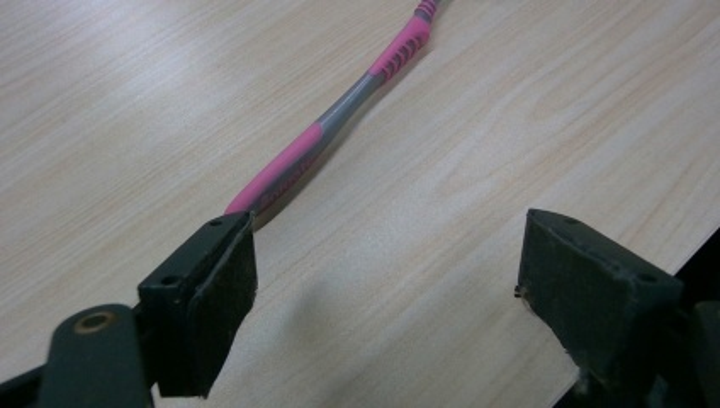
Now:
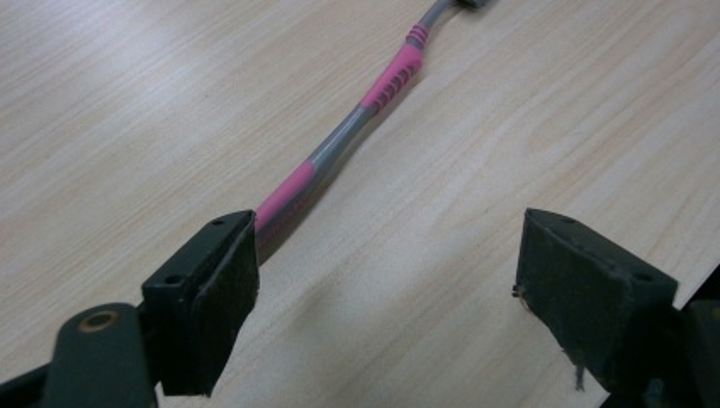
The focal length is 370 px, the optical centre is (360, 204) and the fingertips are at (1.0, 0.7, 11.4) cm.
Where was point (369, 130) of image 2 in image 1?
[376, 99]
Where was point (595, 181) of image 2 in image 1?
[598, 147]
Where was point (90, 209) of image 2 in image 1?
[104, 170]
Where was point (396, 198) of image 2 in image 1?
[401, 161]
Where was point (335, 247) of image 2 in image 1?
[341, 206]
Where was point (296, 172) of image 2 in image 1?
[304, 134]
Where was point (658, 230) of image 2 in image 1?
[659, 194]
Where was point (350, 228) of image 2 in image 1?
[356, 189]
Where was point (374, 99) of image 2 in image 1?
[382, 67]
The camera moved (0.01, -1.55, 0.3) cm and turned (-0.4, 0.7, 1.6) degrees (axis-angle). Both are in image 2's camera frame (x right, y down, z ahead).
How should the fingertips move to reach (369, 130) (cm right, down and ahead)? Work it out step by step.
In image 1: (376, 99)
Lens distortion: small
With the camera's turn undone = (376, 99) rotated by (0.4, -0.7, -1.6) degrees = (369, 96)
Shift in y = 96 − 130 = -34 px
Pixels from centre = 96 − 204 = -108 px
Depth = (focal length × move down − pixels from centre × move ahead) / shift = (370 × (-1.55) − (-108) × 0.3) / (-34) = (-573.5 − (-32.4)) / (-34) = -541.1 / (-34) = 15.9 cm
Right of the camera = (x − centre x) × depth / focal length = (369 − 360) × 15.9 / 370 = 0.4 cm
Down from the camera = (y − centre y) × depth / focal length = (130 − 204) × 15.9 / 370 = -3.2 cm
From the fingertips = (right, down, depth) − fingertips = (0.4, -3.2, 15.9) − (1.0, 0.7, 11.4) = (-0.6, -3.9, 4.5) cm
Between the fingers? no
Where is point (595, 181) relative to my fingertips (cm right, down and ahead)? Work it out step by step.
In image 1: (598, 147)
Lens distortion: small
With the camera's turn undone = (598, 147) rotated by (0.4, -0.7, -1.6) degrees = (590, 138)
Shift in y = 138 − 181 = -43 px
Pixels from centre = 138 − 204 = -66 px
Depth = (focal length × move down − pixels from centre × move ahead) / shift = (370 × (-1.55) − (-66) × 0.3) / (-43) = (-573.5 − (-19.8)) / (-43) = -553.7 / (-43) = 12.9 cm
Right of the camera = (x − centre x) × depth / focal length = (595 − 360) × 12.9 / 370 = 8.2 cm
Down from the camera = (y − centre y) × depth / focal length = (181 − 204) × 12.9 / 370 = -0.8 cm
From the fingertips = (right, down, depth) − fingertips = (8.2, -0.8, 12.9) − (1.0, 0.7, 11.4) = (7.2, -1.5, 1.5) cm
Between the fingers? no
